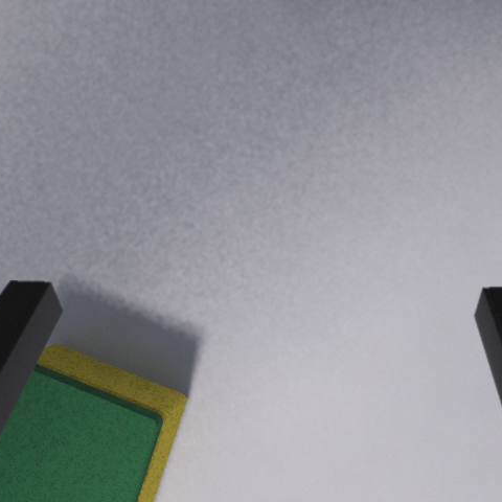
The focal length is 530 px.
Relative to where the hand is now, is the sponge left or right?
Left.

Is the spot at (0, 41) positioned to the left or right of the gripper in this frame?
Left.

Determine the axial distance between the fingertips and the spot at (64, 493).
0.9 inches.

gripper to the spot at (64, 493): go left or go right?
Left.

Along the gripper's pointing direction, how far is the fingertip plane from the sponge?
1.5 inches.

